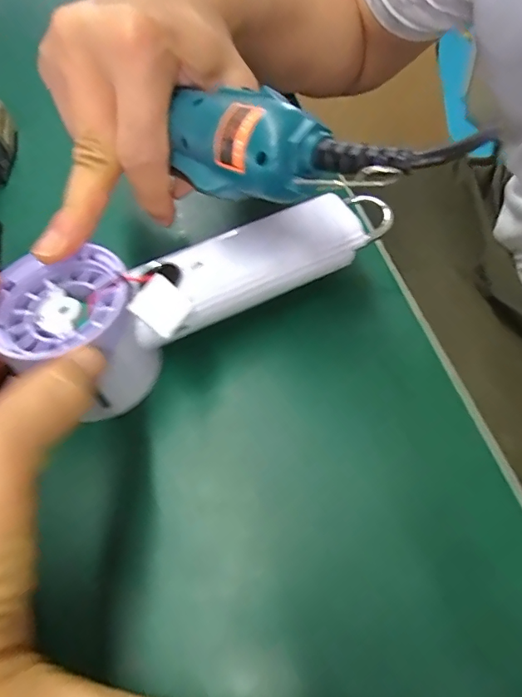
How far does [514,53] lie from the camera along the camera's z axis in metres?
0.29

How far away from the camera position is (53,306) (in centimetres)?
21.3

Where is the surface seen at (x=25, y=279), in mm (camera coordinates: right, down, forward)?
(-109, -32, 216)

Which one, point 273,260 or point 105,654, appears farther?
point 273,260

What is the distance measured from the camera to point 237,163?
17.5cm

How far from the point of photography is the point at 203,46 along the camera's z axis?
8.00 inches

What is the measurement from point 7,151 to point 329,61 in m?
0.26

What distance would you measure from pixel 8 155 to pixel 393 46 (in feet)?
1.07

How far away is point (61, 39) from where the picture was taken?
18.3 centimetres

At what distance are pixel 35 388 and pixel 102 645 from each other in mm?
104

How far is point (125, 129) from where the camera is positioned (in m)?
0.20

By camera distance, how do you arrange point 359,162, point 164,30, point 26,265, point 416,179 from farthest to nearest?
point 416,179, point 26,265, point 164,30, point 359,162

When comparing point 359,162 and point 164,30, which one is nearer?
point 359,162

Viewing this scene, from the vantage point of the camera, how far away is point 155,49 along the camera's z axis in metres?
0.18

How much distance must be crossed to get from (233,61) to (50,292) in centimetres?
14.0

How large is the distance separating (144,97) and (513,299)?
0.32 m

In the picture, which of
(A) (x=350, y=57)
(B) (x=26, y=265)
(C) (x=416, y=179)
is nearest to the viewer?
(B) (x=26, y=265)

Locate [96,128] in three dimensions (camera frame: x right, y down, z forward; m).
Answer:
(-0.074, -0.098, 0.201)

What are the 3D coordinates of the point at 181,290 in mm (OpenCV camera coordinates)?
(-37, -28, 219)

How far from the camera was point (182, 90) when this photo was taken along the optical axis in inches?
8.13

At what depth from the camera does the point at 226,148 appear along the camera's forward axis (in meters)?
0.18

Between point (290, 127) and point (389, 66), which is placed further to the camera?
point (389, 66)
